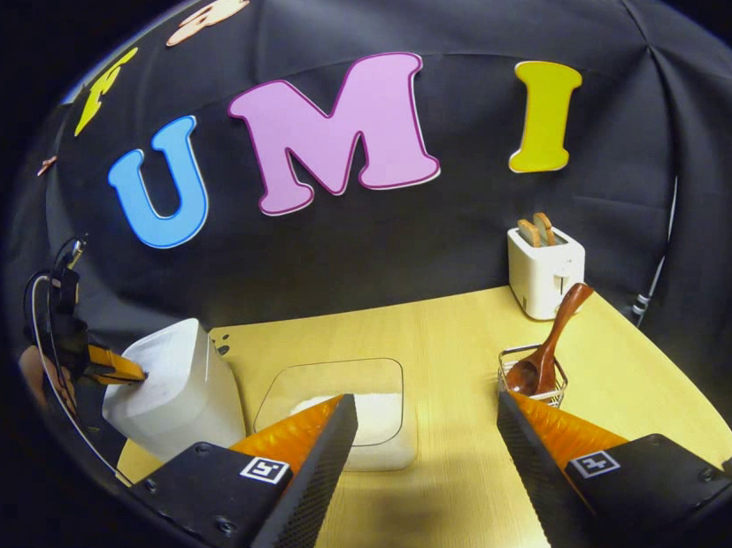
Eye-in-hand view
How far into the scene is the surface at (x=509, y=133), counting from the camera?
Answer:
about 437 mm
Which lies at a shorter distance from the camera: the surface at (x=535, y=247) or the table at pixel (x=450, y=333)?
Answer:
the surface at (x=535, y=247)
Find the depth of the surface at (x=278, y=173).
Answer:
about 484 mm
Estimate depth: the surface at (x=585, y=102).
Answer:
about 361 mm
what is distance of the surface at (x=199, y=194) to the camera
Answer:
about 506 mm
Tell me how far into the scene the surface at (x=185, y=240) sits, measured from the camera.
Answer:
about 568 mm
What's the z-distance of the surface at (x=331, y=186) from the camera?
Answer:
about 504 mm
